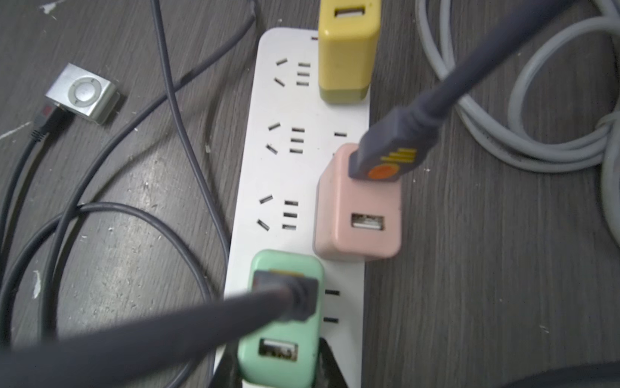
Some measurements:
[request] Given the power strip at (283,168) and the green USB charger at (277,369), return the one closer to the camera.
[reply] green USB charger
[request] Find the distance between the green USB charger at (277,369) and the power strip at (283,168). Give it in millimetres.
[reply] 98
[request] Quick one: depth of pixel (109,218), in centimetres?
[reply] 15.0
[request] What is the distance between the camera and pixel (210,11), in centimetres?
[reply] 20.1
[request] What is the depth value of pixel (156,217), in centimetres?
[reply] 15.4
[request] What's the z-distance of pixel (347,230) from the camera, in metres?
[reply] 0.102
